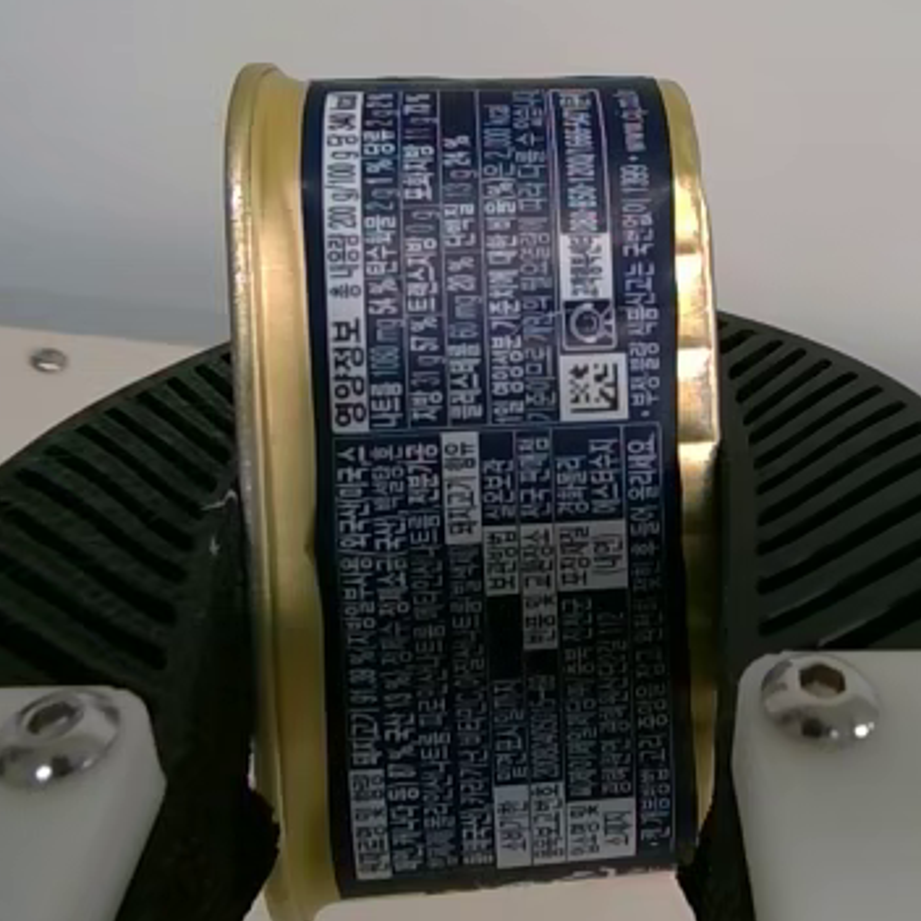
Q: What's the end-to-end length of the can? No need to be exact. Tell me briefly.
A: Approximately 8 cm.
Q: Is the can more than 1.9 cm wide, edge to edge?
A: yes
